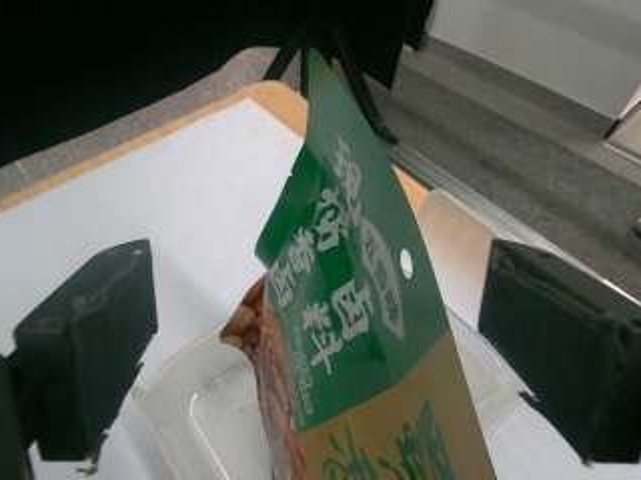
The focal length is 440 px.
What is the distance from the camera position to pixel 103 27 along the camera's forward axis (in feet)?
3.42

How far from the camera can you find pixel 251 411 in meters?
0.29

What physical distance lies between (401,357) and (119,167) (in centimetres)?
39.8

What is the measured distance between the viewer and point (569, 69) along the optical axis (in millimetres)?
1467

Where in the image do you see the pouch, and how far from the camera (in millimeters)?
(359, 301), 156 millimeters

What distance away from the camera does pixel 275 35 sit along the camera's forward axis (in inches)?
58.73

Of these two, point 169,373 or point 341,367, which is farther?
point 169,373

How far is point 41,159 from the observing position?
1.32 m

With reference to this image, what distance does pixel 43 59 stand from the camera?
3.230 feet

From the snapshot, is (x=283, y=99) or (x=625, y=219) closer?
(x=283, y=99)

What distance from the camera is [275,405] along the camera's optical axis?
23.0 centimetres

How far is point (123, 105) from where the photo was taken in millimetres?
1230

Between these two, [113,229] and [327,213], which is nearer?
[327,213]

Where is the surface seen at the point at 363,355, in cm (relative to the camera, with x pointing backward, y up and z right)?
(-15.4, -4.0, 1.5)

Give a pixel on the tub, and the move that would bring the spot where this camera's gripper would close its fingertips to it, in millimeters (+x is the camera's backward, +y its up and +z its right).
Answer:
[193, 415], offset (-179, -112, -86)

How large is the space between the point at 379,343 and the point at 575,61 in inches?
64.06

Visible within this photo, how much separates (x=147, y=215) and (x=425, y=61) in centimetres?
162.3

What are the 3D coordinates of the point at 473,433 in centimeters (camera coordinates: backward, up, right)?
(-9.3, -4.0, 3.2)

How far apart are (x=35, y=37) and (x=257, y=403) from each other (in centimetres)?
106.5
